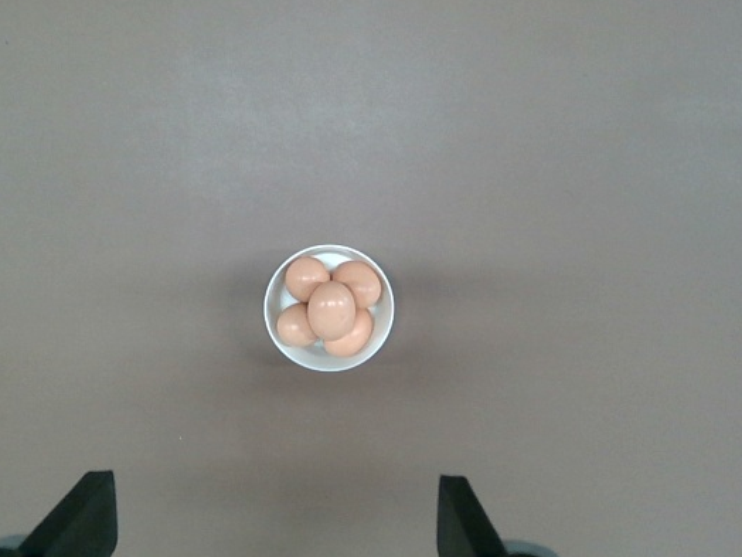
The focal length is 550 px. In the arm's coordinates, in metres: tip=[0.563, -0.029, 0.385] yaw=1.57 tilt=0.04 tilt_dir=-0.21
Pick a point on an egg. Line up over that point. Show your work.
Egg: pixel (332, 305)
Spot straight below the gripper: (305, 296)
Gap right in the picture ≈ 0.024 m
Gap up in the picture ≈ -0.004 m
Picture right, in the arm's axes = (cos(yaw), sin(yaw)) = (cos(1.57), sin(1.57)) = (0.001, 1.000)
Picture up, in the arm's axes = (-sin(yaw), cos(yaw)) = (-1.000, 0.001)
Move = gap right × picture right + gap up × picture up = 0.024 × (0.001, 1.000) + (-0.004) × (-1.000, 0.001) = (0.004, 0.024) m
Goal = tip + move = (0.563, -0.029) + (0.004, 0.024) = (0.567, -0.005) m
Distance to move = √(0.004² + 0.024²) = 0.024 m
Lined up already (within 0.02 m)? 0.024 ≥ 0.02, so no
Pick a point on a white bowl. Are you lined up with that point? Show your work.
White bowl: pixel (312, 356)
Spot straight below the gripper: (305, 296)
Gap right in the picture ≈ 0.006 m
Gap up in the picture ≈ -0.059 m
Picture right, in the arm's axes = (cos(yaw), sin(yaw)) = (cos(1.57), sin(1.57)) = (0.001, 1.000)
Picture up, in the arm's axes = (-sin(yaw), cos(yaw)) = (-1.000, 0.001)
Move = gap right × picture right + gap up × picture up = 0.006 × (0.001, 1.000) + (-0.059) × (-1.000, 0.001) = (0.059, 0.006) m
Goal = tip + move = (0.563, -0.029) + (0.059, 0.006) = (0.622, -0.023) m
Distance to move = √(0.059² + 0.006²) = 0.059 m
Lined up (within 0.02 m)? 0.059 ≥ 0.02, so no
